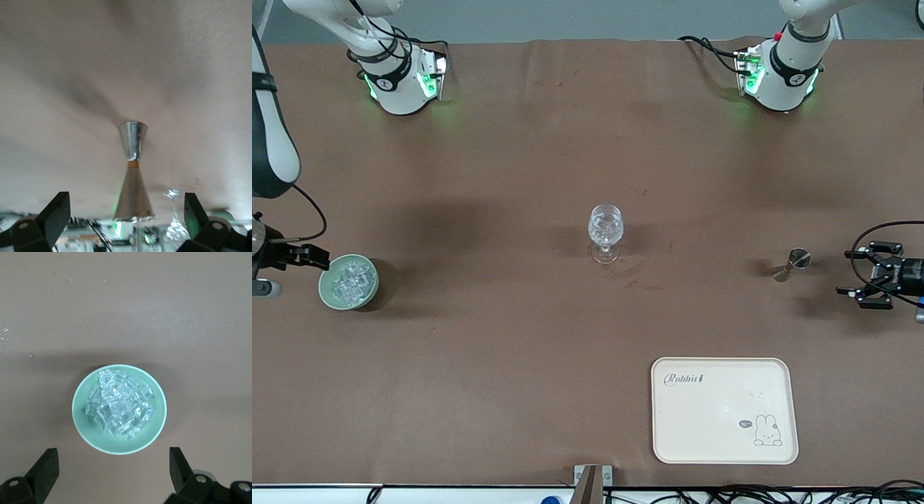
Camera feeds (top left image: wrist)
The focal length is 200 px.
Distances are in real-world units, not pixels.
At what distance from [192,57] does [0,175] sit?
0.456 metres

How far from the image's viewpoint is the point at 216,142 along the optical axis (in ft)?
1.026

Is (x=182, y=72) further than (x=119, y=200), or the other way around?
(x=119, y=200)

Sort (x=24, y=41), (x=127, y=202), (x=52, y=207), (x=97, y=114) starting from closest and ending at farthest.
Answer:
(x=52, y=207) → (x=24, y=41) → (x=127, y=202) → (x=97, y=114)

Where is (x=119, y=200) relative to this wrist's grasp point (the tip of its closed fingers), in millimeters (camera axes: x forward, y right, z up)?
(71, -8, -22)

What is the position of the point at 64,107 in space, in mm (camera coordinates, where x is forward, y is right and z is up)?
(234, -68, 21)

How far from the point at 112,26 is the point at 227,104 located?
157 millimetres

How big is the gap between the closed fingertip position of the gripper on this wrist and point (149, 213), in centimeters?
6.7

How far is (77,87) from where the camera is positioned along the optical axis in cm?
20.5

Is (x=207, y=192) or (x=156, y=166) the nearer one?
(x=156, y=166)

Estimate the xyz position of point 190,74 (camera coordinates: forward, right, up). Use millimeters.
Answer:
(188, 61, 48)

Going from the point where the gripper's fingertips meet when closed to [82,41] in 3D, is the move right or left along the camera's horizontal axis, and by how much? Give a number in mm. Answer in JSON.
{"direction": "left", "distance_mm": 34}

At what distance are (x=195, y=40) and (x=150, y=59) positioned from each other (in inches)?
1.54

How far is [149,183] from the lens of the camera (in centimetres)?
53.0

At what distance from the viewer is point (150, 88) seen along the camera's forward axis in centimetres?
20.6

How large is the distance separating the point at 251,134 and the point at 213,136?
0.184 feet

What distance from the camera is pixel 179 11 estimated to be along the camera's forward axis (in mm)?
136

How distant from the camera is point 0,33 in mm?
155

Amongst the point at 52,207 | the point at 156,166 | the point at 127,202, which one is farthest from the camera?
the point at 156,166

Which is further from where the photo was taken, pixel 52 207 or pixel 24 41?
pixel 24 41

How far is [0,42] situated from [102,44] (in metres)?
0.077

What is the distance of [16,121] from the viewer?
261mm

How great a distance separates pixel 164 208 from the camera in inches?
35.48

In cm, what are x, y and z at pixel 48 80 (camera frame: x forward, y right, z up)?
(19.6, -7.2, 4.3)

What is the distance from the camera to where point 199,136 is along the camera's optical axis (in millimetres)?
296

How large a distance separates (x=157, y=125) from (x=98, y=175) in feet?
0.797

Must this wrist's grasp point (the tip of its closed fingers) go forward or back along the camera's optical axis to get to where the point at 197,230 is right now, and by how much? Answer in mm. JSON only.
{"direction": "back", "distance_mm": 51}
